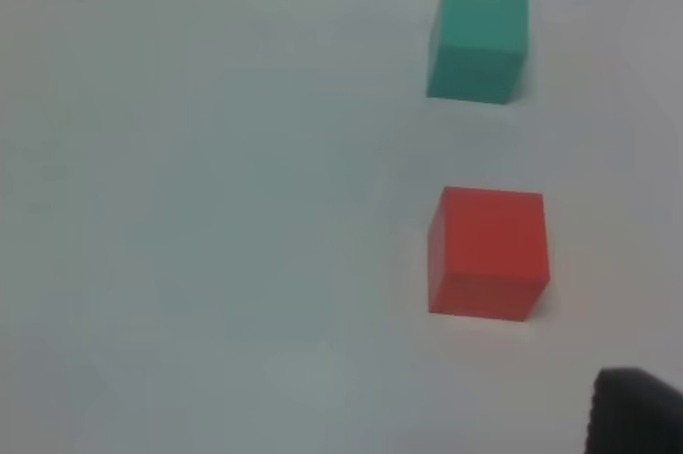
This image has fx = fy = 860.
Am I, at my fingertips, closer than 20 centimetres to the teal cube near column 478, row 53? nope
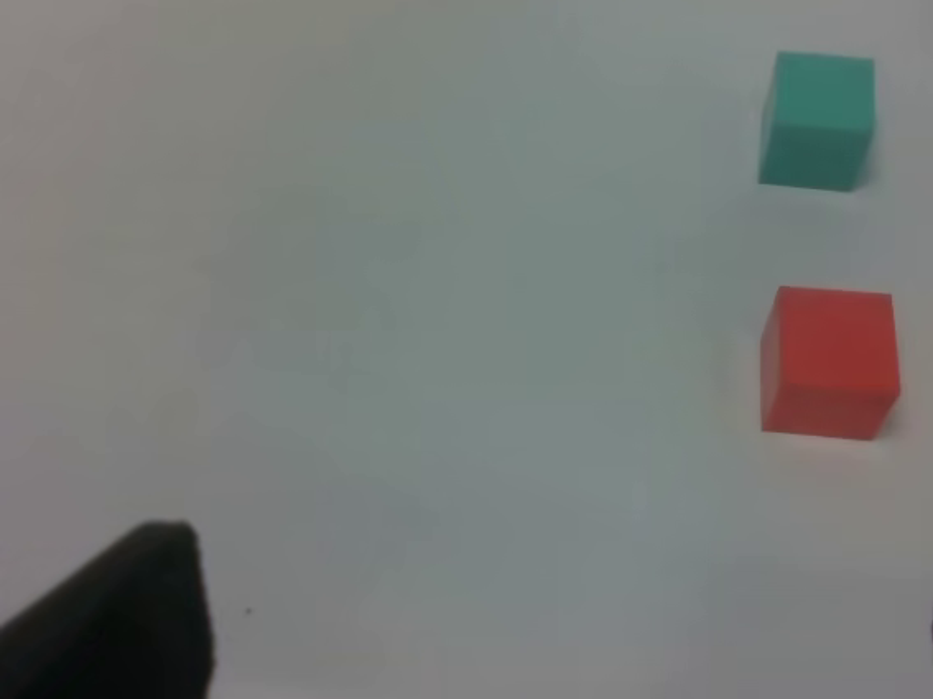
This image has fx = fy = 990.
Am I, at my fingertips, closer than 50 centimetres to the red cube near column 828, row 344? yep
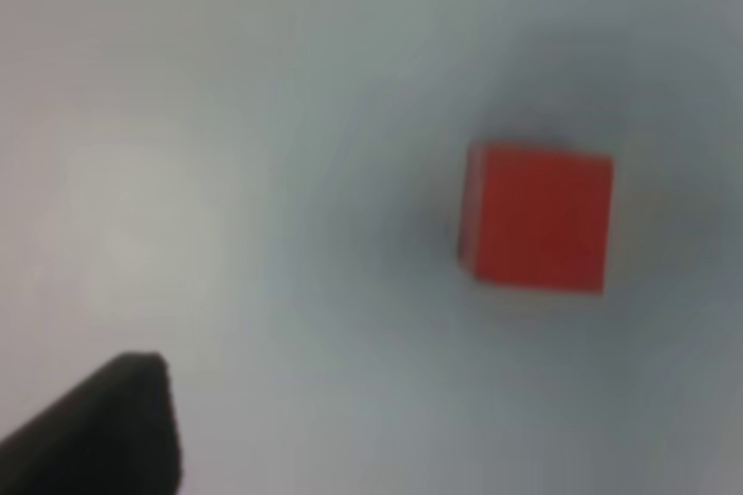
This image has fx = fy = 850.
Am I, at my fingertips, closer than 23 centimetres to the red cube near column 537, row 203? yep
